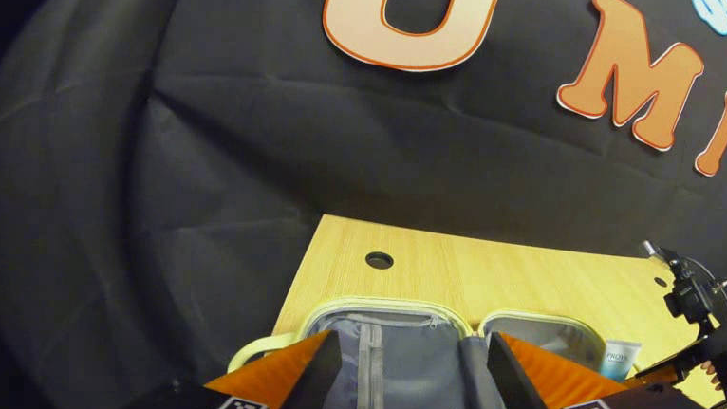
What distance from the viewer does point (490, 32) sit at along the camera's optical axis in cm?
41.9

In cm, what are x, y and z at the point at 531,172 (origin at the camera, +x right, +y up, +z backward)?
(36.3, 8.2, -58.3)

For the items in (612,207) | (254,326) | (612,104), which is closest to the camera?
(612,104)

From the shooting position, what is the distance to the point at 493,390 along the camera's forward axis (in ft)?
0.923

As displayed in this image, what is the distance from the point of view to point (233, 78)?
0.543 meters

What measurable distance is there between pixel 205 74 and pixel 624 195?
1.052 metres

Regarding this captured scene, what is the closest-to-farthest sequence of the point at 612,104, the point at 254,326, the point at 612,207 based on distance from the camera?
the point at 612,104 < the point at 612,207 < the point at 254,326

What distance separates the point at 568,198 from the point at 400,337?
53.5cm

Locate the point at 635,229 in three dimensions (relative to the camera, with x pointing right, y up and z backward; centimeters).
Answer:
(78.3, -8.3, -61.9)

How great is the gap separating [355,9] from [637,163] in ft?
2.414

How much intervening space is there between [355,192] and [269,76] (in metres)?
0.350

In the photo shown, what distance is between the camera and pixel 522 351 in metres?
0.114

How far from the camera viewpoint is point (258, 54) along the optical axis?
511 millimetres

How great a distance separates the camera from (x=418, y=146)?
1.959 feet

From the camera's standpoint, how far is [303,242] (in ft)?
2.662

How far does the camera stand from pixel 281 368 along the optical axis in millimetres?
111

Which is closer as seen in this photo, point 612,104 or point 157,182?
point 612,104

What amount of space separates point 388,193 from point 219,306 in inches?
23.95

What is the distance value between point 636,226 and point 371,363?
32.87 inches

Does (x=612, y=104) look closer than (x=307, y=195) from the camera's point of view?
Yes

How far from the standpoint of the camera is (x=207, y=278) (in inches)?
28.70

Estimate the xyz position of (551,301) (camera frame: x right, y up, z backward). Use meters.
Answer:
(0.404, -0.246, -0.540)
